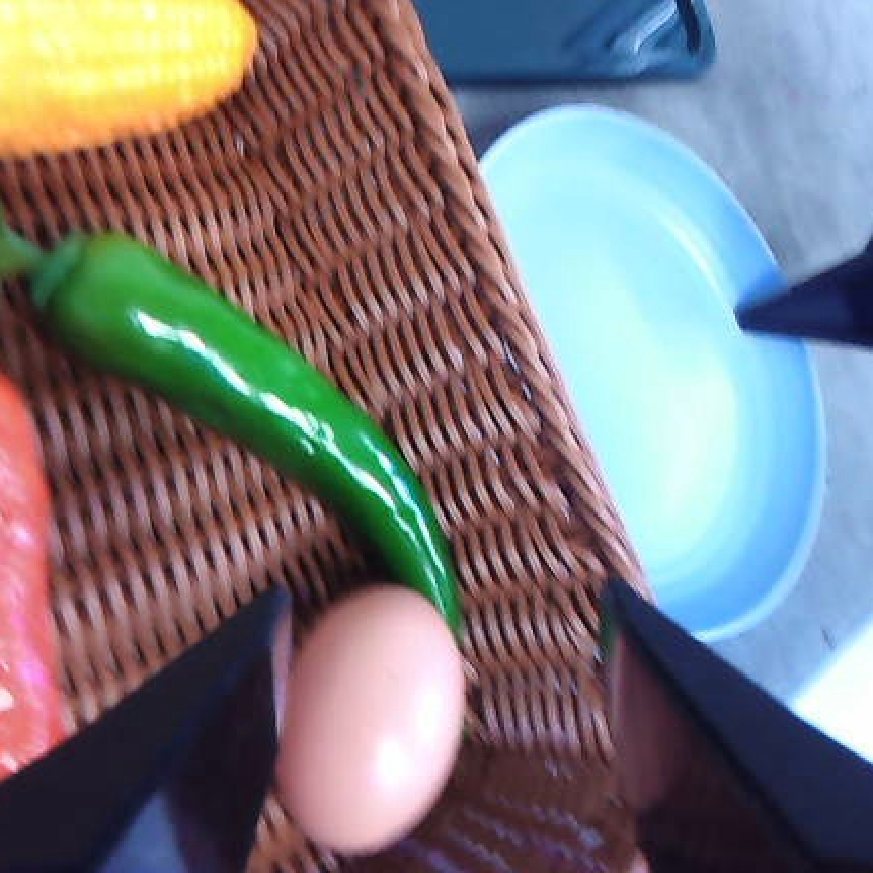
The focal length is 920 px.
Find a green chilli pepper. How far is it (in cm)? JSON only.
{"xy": [144, 321], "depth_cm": 20.8}
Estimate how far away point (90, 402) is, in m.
0.227
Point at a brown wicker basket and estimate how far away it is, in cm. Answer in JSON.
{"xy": [325, 199], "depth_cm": 26.9}
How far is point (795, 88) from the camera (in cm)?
52.0
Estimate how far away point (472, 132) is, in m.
0.352
